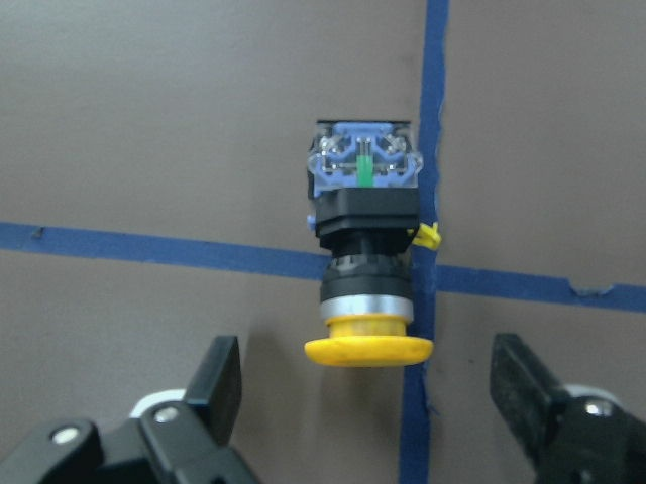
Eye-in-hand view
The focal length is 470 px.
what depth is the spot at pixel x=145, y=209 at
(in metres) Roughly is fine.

0.17 metres

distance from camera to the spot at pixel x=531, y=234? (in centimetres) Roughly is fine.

18 centimetres

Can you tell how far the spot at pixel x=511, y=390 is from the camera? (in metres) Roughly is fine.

0.13 metres

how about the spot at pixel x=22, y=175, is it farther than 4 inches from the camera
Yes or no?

Yes

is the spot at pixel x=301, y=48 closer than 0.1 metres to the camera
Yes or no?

No

